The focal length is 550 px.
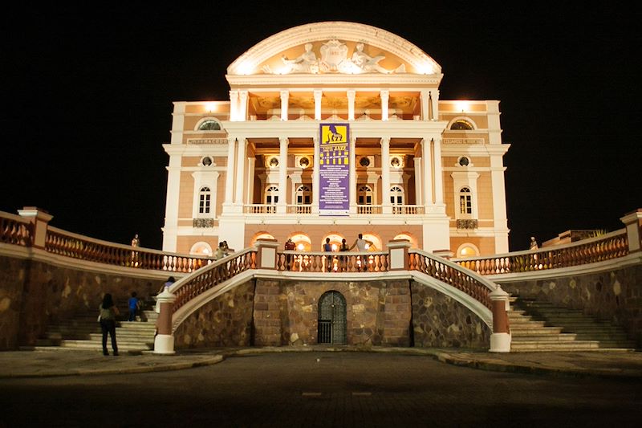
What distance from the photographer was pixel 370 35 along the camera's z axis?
117ft

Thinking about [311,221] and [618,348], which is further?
[311,221]

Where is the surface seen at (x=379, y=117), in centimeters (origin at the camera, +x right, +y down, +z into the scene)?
(420, -695, 3938)

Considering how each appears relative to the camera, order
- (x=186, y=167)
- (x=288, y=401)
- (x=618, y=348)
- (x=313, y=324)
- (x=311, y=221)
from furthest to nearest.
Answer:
(x=186, y=167) → (x=311, y=221) → (x=313, y=324) → (x=618, y=348) → (x=288, y=401)

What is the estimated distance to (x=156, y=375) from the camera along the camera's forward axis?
10.0 metres

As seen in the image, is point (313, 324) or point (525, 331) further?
point (313, 324)

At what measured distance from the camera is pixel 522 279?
63.3 ft

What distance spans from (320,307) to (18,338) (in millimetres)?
9548

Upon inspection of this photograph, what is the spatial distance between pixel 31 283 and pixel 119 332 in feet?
9.01

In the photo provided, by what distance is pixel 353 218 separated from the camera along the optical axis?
107 ft

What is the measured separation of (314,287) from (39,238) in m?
9.01

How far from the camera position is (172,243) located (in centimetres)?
3700

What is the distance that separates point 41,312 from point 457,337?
12.4m

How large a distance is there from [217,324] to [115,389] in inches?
366

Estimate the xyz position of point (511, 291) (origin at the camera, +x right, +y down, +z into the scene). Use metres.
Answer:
(6.83, 2.76, 19.56)

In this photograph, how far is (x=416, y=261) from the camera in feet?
61.7

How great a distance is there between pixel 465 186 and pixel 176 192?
66.6 feet

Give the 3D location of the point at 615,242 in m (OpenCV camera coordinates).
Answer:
(8.64, 0.82, 15.98)

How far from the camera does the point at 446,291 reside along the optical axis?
17.4 m

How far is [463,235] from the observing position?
36.9m

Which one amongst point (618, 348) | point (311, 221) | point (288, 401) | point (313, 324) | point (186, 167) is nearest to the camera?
point (288, 401)

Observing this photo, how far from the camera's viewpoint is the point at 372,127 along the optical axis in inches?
1361

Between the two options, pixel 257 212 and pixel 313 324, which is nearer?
pixel 313 324
